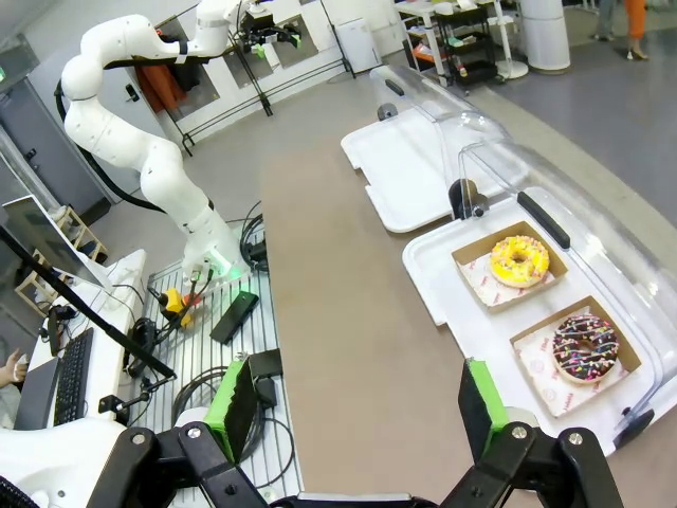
Along the camera's viewing axis, pixel column 534, row 372 is 44.7 centimetres out.
Between pixel column 302, row 58 and pixel column 306, row 298, the one that comes first in depth is pixel column 306, row 298.
The distance from the camera to pixel column 530, row 312 is 50.2 centimetres.
